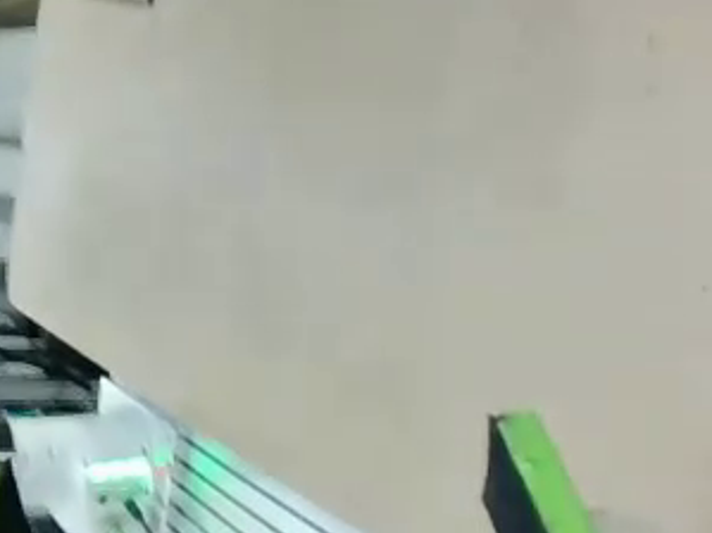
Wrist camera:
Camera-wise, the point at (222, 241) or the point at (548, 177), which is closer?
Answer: The point at (548, 177)
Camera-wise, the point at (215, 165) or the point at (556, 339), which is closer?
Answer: The point at (556, 339)
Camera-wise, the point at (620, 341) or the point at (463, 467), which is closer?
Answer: The point at (620, 341)
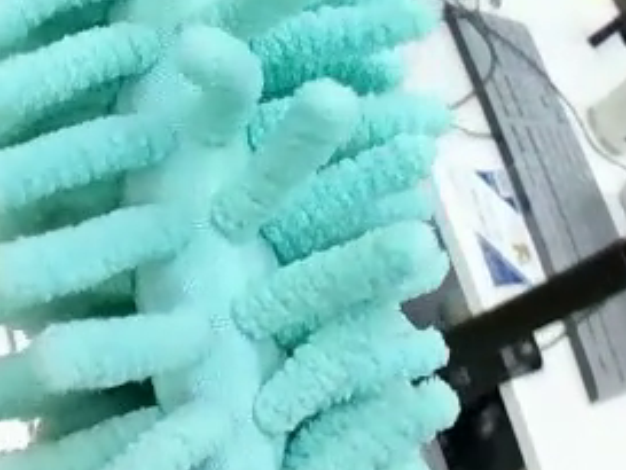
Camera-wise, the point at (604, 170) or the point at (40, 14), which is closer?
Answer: The point at (40, 14)
